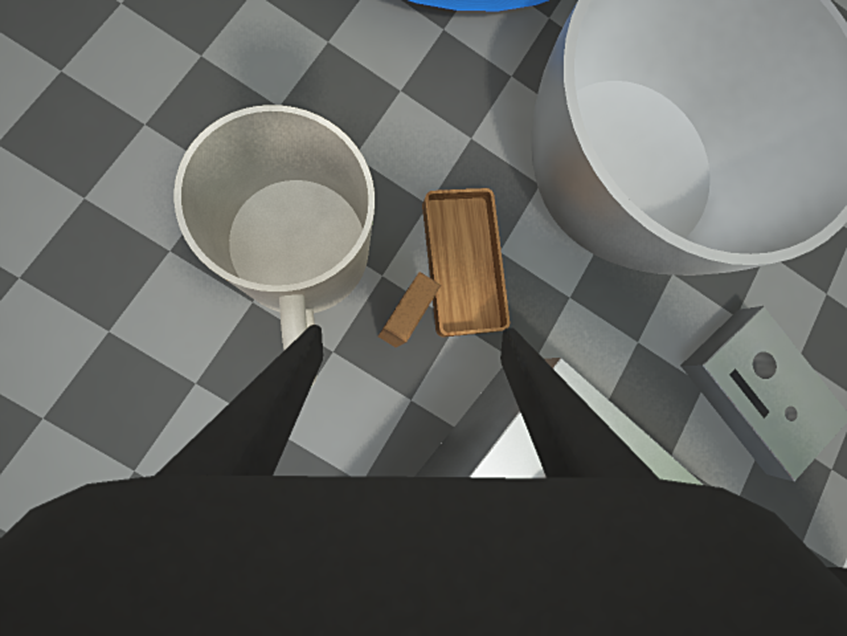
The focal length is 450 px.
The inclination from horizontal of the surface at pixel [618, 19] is 77°.
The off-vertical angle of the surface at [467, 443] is 0°.
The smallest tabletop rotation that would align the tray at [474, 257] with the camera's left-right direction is 84°.
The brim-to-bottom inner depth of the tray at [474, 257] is 0.4 in.
